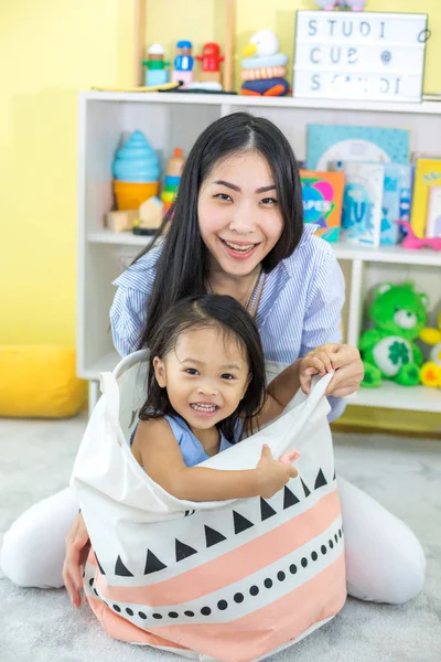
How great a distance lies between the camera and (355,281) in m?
2.21

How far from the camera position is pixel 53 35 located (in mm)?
2469

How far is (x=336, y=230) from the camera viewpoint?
2277 mm

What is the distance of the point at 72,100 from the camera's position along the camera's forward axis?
2.50 m

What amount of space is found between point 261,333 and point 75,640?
1.95 feet

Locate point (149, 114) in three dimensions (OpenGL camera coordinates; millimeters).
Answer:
(-201, 614, -2484)

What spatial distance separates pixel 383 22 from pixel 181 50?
53cm

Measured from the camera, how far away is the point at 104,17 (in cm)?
243

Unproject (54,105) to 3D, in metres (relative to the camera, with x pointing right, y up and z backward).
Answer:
(-0.47, 0.64, -2.51)

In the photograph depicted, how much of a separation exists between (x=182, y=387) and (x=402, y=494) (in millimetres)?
973

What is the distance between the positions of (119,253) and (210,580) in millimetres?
1453

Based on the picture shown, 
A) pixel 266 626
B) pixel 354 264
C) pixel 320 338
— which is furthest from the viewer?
pixel 354 264

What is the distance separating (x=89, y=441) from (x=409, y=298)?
1.35 meters

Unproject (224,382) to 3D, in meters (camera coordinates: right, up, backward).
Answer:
(0.01, -0.07, -1.25)

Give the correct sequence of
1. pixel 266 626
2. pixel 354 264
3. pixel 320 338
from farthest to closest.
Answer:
1. pixel 354 264
2. pixel 320 338
3. pixel 266 626

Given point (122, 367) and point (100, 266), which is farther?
point (100, 266)

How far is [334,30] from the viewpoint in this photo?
7.22ft

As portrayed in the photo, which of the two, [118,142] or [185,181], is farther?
[118,142]

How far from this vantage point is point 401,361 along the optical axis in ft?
7.73

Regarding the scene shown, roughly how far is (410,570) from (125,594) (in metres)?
0.49

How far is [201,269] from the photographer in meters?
1.45

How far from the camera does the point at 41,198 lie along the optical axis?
2576 millimetres
